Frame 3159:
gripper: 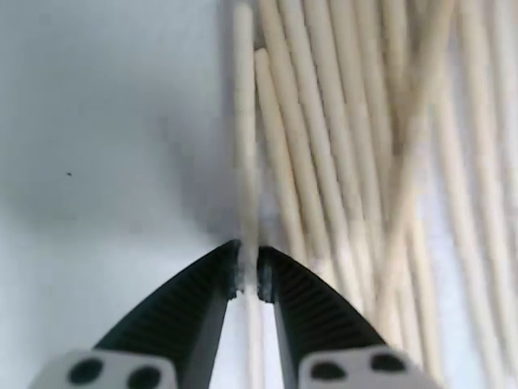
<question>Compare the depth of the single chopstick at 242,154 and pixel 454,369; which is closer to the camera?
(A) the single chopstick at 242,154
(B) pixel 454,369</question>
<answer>A</answer>
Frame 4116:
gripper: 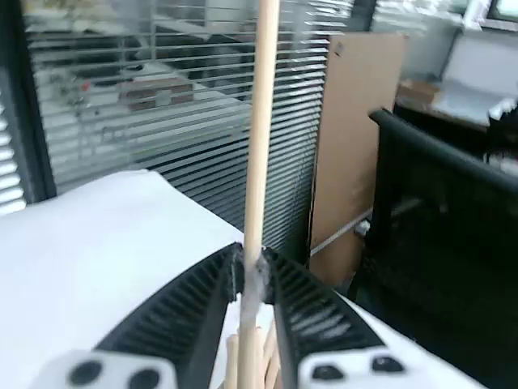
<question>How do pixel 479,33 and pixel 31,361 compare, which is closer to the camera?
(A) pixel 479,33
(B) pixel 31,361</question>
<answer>B</answer>
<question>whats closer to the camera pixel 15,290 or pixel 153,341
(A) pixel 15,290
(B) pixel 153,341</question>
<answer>B</answer>
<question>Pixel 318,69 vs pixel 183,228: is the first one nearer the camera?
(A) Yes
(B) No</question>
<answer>B</answer>
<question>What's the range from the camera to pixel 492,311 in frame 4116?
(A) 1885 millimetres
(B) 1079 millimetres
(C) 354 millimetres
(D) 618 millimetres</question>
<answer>D</answer>
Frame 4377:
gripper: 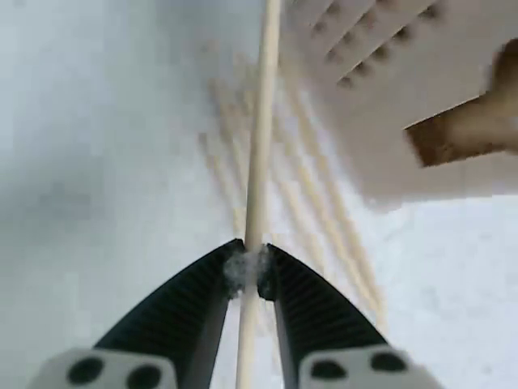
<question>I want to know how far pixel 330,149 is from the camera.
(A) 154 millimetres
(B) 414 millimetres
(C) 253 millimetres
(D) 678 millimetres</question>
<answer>C</answer>
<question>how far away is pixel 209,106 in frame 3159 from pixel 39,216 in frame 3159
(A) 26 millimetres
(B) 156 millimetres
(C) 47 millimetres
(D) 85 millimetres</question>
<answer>D</answer>
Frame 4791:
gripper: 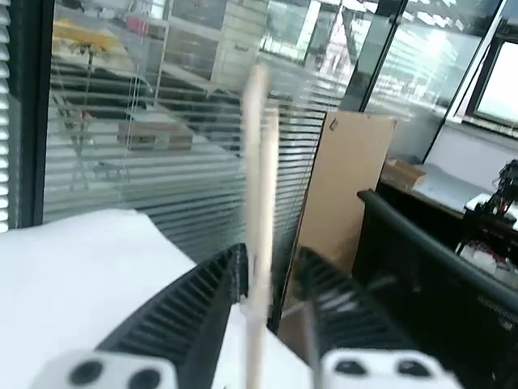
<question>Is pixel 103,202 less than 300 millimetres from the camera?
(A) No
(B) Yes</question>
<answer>A</answer>
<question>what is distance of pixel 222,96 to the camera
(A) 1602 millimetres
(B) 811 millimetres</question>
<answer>B</answer>
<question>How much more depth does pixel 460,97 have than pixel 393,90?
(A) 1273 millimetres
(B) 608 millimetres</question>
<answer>B</answer>
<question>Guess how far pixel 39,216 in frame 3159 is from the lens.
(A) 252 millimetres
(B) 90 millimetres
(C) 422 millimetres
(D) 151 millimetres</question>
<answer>D</answer>
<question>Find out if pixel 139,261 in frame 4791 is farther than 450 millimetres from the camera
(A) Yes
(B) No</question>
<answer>A</answer>
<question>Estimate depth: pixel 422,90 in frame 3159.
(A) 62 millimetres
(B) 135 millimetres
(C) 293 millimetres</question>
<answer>B</answer>
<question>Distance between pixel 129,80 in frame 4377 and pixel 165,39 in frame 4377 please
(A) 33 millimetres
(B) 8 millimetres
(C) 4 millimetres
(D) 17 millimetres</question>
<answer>A</answer>
